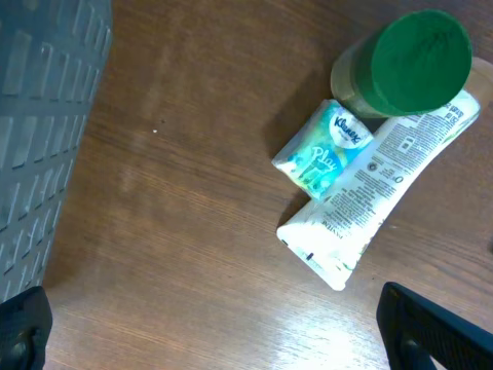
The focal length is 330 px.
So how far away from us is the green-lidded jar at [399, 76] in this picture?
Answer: Approximately 21.8 cm
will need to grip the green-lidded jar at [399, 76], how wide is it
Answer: Approximately 6.2 cm
